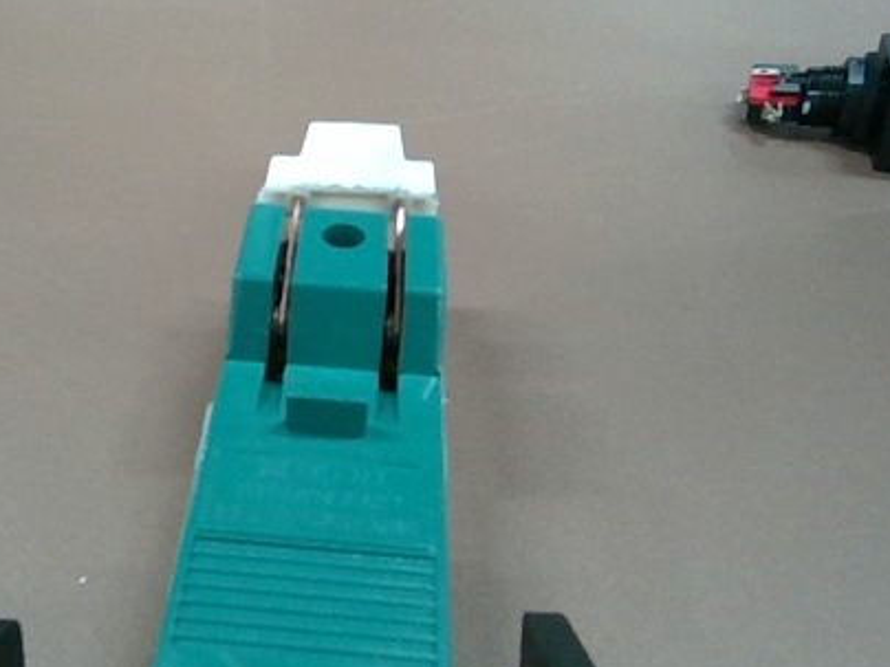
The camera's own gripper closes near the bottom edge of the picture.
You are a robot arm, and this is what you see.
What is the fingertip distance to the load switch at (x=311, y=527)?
Approximately 41 millimetres.

